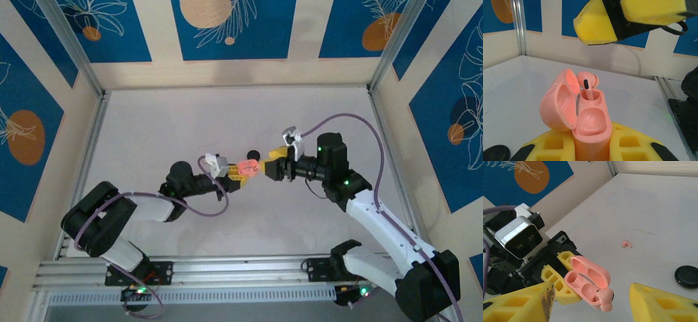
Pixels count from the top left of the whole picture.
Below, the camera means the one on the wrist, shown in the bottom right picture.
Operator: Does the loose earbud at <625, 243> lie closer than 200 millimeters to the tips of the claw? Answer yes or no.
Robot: No
